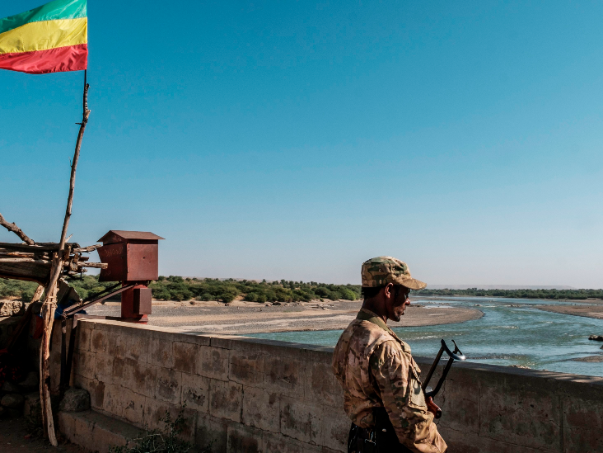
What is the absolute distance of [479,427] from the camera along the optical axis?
10.7ft

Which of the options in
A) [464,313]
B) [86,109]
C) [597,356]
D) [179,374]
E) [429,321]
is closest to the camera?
[179,374]

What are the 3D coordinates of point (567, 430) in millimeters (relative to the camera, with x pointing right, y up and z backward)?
(1585, -1211, -2871)

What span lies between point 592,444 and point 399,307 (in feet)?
4.76

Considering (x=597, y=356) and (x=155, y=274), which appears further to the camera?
(x=597, y=356)

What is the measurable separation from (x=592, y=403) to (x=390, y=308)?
139 cm

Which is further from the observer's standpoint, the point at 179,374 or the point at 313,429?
the point at 179,374

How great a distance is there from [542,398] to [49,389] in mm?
6513

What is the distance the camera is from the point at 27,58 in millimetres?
7187

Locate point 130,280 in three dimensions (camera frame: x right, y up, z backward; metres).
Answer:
(-2.58, -0.81, -7.38)

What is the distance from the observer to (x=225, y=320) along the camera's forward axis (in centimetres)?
3287

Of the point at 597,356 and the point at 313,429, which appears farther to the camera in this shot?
the point at 597,356

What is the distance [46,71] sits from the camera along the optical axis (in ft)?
23.7

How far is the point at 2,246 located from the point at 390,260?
6.83 meters

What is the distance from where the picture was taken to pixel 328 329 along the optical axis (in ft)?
98.3

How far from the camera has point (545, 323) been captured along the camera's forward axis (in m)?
37.9

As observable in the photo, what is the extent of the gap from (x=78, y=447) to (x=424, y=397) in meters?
5.86

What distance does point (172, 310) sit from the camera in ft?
113

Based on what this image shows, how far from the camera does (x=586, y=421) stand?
2.81 m

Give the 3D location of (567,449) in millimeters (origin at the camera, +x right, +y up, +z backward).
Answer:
(1580, -1323, -2871)

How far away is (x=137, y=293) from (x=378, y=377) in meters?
5.72

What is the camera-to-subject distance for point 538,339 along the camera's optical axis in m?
26.5

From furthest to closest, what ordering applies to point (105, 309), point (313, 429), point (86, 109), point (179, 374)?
point (105, 309), point (86, 109), point (179, 374), point (313, 429)
